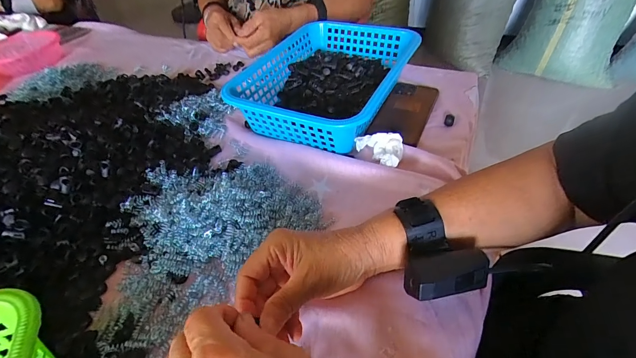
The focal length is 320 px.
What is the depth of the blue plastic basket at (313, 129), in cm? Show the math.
Edges: (222, 87), (394, 87)
Actual size ≈ 27.6 cm
Apparent size = 394 − 222 = 172 px
Depth = focal length × actual size / apparent size = 320 × 27.6 / 172 = 51.3 cm
